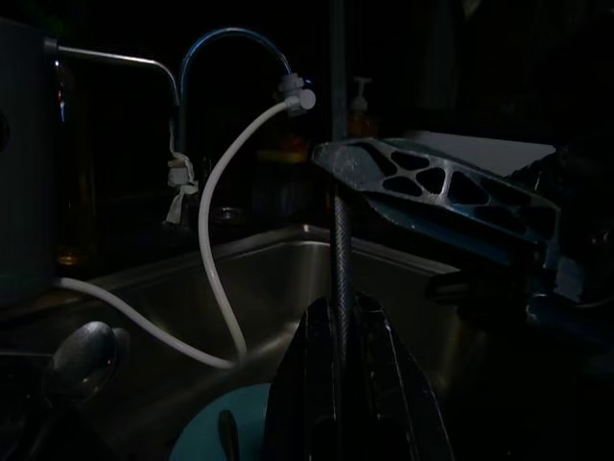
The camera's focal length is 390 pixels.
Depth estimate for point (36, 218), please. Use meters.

0.352 m

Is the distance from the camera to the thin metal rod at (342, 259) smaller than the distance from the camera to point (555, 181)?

yep

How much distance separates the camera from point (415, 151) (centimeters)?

10.7 cm

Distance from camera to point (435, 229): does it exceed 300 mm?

nope

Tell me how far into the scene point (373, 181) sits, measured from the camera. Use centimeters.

10.6 cm

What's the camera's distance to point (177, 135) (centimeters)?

52.4 cm

